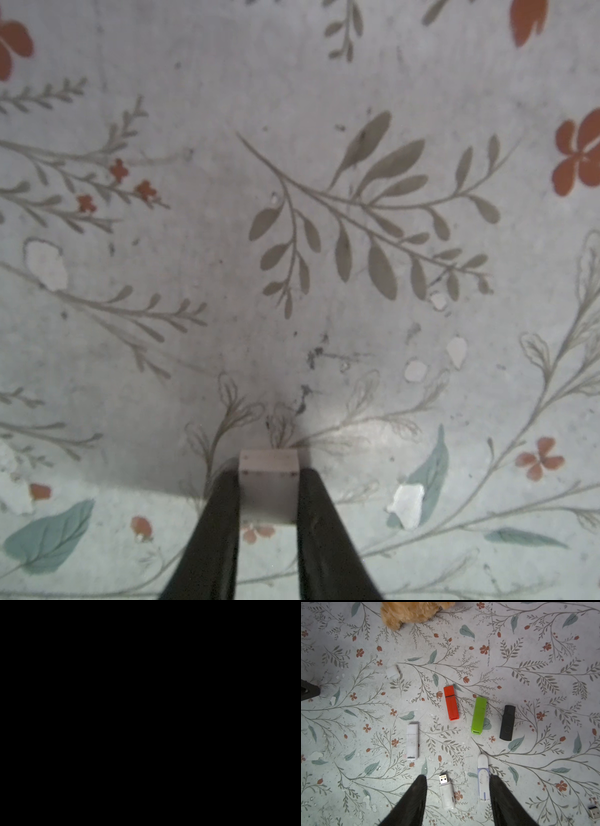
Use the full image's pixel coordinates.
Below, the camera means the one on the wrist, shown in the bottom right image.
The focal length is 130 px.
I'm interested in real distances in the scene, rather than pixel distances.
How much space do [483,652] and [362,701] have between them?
238 millimetres

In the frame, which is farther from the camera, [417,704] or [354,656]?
[354,656]

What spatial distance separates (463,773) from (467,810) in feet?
0.184

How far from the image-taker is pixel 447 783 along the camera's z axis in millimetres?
206

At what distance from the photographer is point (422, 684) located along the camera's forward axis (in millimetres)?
231

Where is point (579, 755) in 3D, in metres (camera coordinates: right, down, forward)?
(0.207, 0.062, 0.189)

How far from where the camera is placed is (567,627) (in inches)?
8.09

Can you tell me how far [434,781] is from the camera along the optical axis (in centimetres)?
21.6

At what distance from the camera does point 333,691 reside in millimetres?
251

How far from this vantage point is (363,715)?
240mm

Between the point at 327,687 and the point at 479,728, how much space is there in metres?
0.296

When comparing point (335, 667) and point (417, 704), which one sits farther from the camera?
point (335, 667)

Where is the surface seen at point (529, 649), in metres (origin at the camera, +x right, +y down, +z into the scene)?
(0.140, -0.106, 0.211)

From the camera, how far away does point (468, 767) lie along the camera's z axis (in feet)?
0.689

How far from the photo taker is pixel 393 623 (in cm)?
22.5

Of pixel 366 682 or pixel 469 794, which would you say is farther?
pixel 366 682

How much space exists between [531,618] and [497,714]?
0.176 metres
